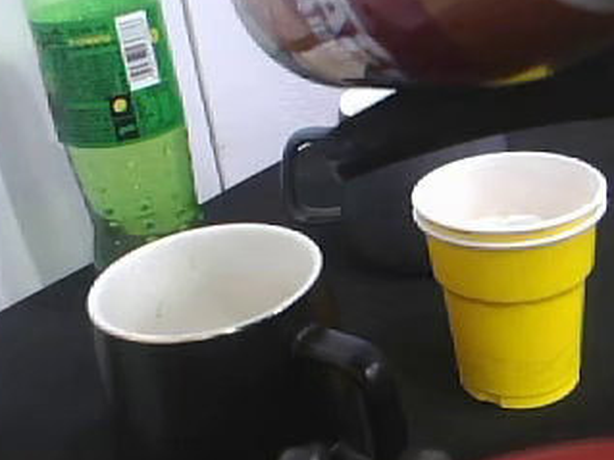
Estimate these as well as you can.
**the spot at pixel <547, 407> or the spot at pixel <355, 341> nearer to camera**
spot at pixel <355, 341>

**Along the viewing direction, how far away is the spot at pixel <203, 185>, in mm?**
612

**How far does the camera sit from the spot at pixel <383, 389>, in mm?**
289

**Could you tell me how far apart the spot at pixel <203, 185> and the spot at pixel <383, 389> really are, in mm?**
344

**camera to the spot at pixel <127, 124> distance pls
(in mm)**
439

